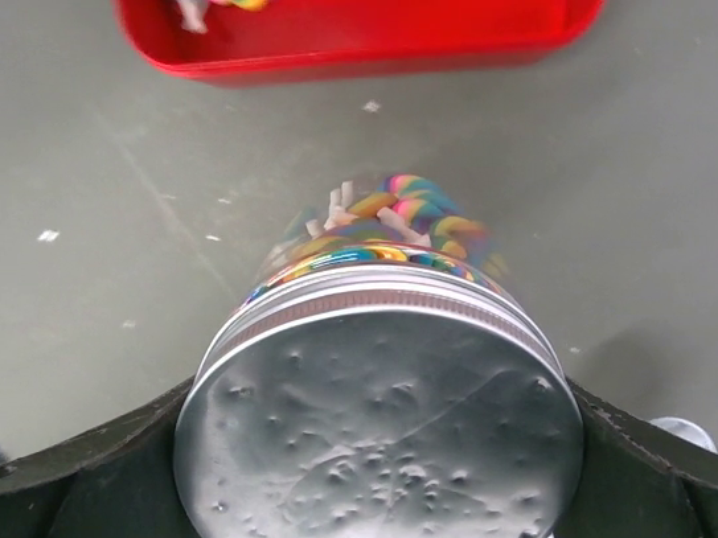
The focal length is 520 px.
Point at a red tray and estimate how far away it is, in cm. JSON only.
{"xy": [316, 32], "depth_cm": 24.1}
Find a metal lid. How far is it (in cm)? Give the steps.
Pixel: (378, 443)
Edge pixels: (176, 439), (581, 439)
Apparent size = 581 - 176 = 405 px
True size ≈ 8.0 cm
Distance = focal length * true size / apparent size = 520 * 8.0 / 405 = 10.3 cm
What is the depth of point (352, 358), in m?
0.093
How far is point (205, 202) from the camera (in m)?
0.270
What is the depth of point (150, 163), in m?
0.265
